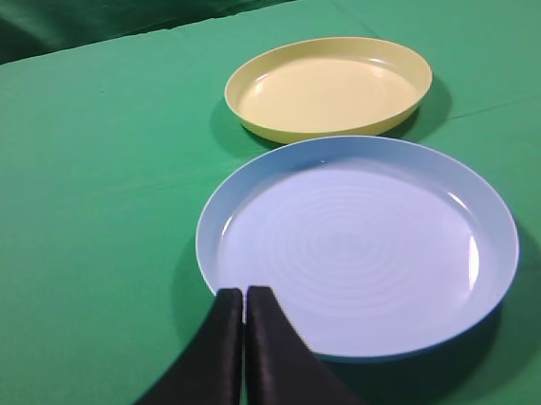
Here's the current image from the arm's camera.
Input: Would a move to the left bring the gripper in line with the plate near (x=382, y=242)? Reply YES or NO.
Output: NO
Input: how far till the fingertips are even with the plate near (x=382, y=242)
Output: 182 millimetres from the fingertips.
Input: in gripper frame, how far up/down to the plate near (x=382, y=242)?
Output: Move 67 millimetres down.
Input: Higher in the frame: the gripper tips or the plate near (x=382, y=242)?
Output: The plate near (x=382, y=242) is higher in the frame.
